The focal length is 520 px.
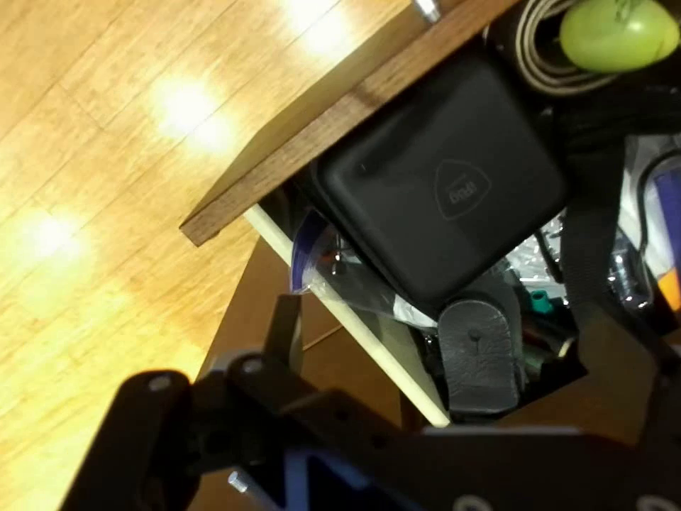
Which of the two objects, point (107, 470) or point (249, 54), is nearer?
point (107, 470)

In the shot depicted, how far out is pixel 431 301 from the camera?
0.310m

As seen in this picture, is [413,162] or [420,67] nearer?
[420,67]

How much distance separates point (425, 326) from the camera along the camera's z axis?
0.363 m

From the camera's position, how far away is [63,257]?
1.437 metres

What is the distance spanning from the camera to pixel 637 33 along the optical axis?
245 mm

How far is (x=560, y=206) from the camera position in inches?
11.91

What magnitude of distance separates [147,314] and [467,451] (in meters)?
1.530

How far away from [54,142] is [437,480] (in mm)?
1445

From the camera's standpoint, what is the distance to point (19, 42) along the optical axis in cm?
118.8

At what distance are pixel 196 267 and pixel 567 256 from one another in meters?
1.211

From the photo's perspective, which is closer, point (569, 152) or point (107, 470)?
point (107, 470)

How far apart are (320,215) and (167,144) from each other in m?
1.058

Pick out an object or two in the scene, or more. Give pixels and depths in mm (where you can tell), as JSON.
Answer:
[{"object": "coiled band", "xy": [533, 64]}, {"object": "black strap", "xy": [592, 221], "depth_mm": 311}, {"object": "black case", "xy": [439, 149], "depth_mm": 287}, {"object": "dark pouch", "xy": [476, 361], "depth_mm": 356}]

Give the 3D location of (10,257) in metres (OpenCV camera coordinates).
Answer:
(-0.914, 0.007, 1.450)

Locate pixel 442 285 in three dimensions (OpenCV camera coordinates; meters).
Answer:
(0.060, 0.018, 0.307)

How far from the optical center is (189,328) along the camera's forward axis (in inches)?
59.32

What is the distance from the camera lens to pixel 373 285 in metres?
0.347
